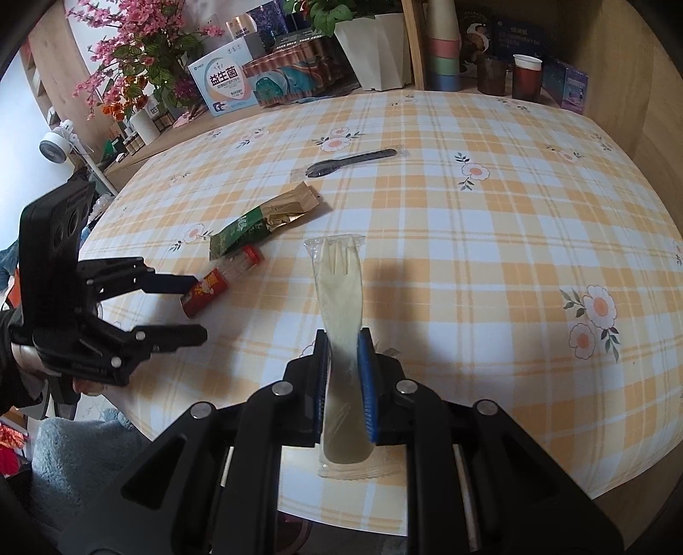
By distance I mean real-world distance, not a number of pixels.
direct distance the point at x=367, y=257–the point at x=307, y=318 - 64 mm
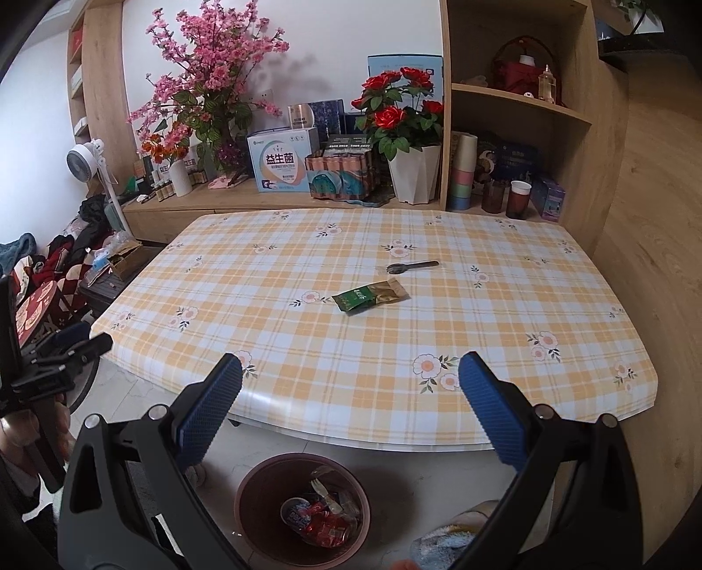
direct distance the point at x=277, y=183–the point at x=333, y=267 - 619 mm
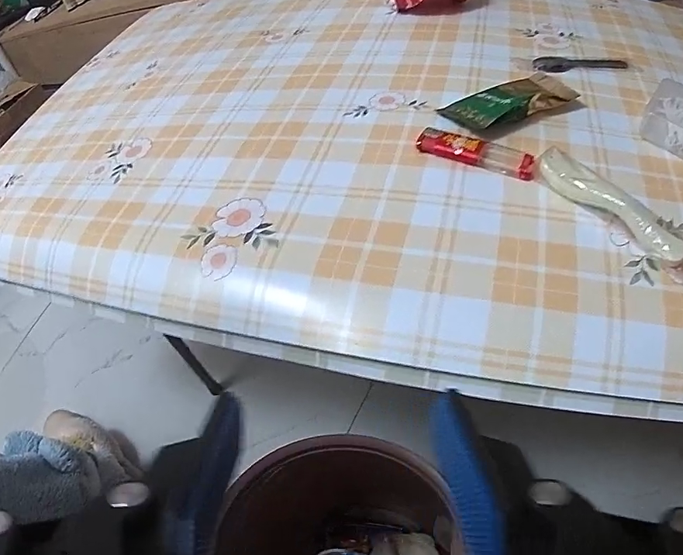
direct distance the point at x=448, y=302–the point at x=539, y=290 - 53 mm
